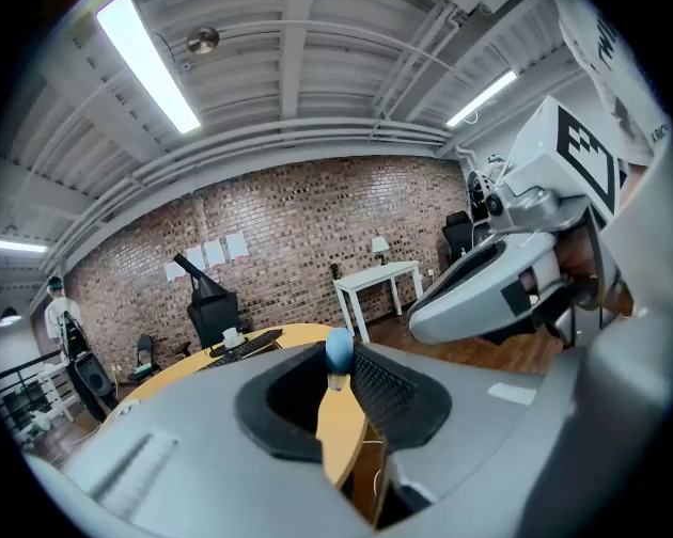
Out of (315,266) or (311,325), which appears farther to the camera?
(315,266)

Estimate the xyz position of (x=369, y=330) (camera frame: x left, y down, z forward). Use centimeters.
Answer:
(-42.3, 80.3, 200.5)

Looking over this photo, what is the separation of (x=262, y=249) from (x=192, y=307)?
970 millimetres

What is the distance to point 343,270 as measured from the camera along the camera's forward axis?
2.019m

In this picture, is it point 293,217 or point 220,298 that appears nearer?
point 220,298

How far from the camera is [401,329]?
1802 millimetres

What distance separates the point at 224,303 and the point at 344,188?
1.987 m

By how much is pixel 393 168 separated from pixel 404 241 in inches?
48.30

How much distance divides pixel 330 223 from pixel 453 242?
1.855m

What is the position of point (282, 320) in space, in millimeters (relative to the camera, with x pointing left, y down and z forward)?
(647, 625, 1837)

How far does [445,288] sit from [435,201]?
3.152 metres

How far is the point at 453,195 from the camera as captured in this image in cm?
261.9

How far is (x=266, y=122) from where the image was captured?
141.6 centimetres

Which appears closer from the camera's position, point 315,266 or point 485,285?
point 485,285

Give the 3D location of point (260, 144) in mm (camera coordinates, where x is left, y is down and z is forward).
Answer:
(905, -1470, 1505)

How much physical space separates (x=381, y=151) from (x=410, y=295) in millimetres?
2328

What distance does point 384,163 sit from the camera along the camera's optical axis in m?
2.208

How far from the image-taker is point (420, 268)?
2329mm

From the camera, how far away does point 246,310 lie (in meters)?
1.737

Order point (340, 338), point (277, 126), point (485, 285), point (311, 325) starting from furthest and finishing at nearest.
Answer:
point (277, 126), point (311, 325), point (340, 338), point (485, 285)

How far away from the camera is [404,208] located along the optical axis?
2272 mm

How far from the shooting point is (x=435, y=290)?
0.098 m

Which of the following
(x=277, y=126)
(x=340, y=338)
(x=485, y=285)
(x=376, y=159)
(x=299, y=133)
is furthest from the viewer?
(x=376, y=159)
